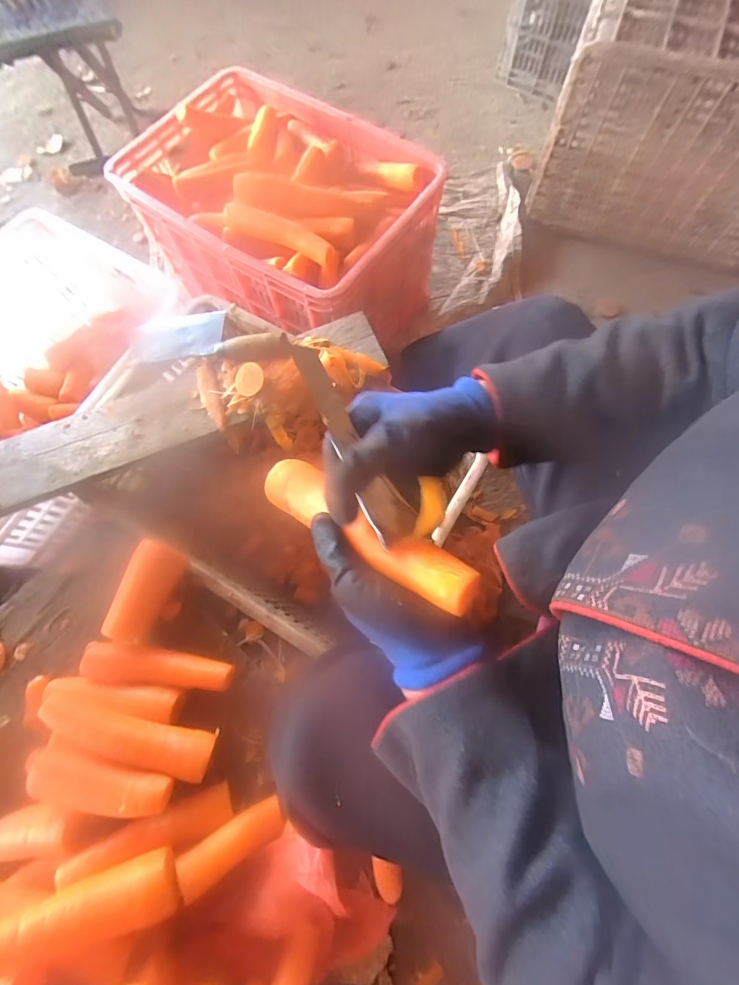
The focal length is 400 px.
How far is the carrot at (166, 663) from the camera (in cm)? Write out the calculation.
Edge pixels: (80, 661), (233, 676)
Physical size ≈ 17.2 cm
Apparent size = √((233 - 80)² + (676 - 661)²) = 154 px
Distance from the camera = focal length · physical size / apparent size = 400 · 17.2 / 154 = 44.7 cm
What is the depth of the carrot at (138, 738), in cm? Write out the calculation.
Edge pixels: (38, 717), (210, 760)
Physical size ≈ 17.7 cm
Apparent size = √((210 - 38)² + (760 - 717)²) = 177 px
Distance from the camera = focal length · physical size / apparent size = 400 · 17.7 / 177 = 40.0 cm
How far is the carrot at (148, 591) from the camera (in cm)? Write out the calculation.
Edge pixels: (167, 545), (118, 642)
Physical size ≈ 12.7 cm
Apparent size = √((167 - 118)² + (642 - 545)²) = 109 px
Distance from the camera = focal length · physical size / apparent size = 400 · 12.7 / 109 = 46.6 cm
